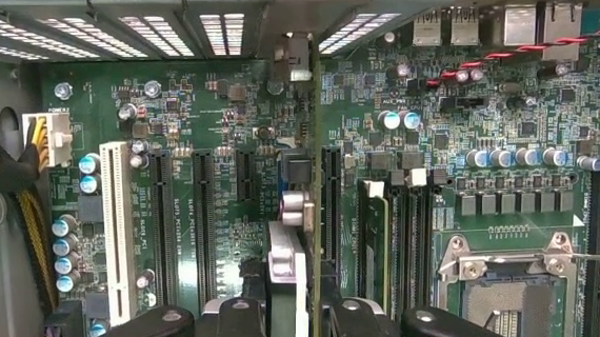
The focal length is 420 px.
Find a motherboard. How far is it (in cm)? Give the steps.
Pixel: (456, 181)
Endpoints: (50, 176), (588, 205)
Span in the image = sqrt((588 - 50)^2 + (205 - 176)^2) = 539 px
Physical span ≈ 27.4 cm
Distance = focal length * physical span / span in the image = 420 * 27.4 / 539 = 21.4 cm
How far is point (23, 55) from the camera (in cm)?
16.2
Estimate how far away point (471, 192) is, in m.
0.211
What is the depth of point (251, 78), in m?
0.199
